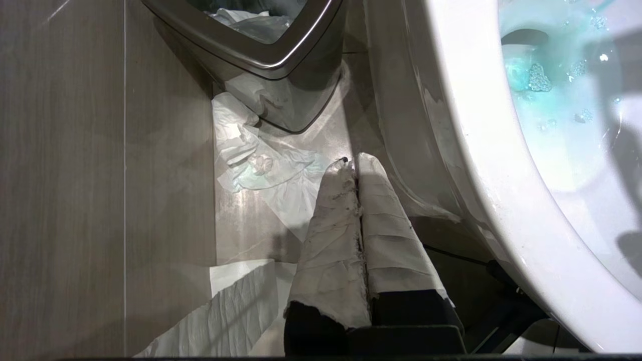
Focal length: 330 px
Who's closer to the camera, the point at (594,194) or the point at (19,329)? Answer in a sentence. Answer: Comparing how far the point at (594,194) and the point at (19,329) are from the camera, the nearer is the point at (19,329).
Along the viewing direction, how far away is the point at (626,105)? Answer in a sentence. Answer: The point at (626,105) sits 14.6 inches from the camera.
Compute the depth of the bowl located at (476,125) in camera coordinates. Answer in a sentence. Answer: In this image, the depth of the bowl located at (476,125) is roughly 8.6 inches.
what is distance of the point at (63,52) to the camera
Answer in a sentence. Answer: In camera coordinates, the point at (63,52) has a depth of 11.8 inches.
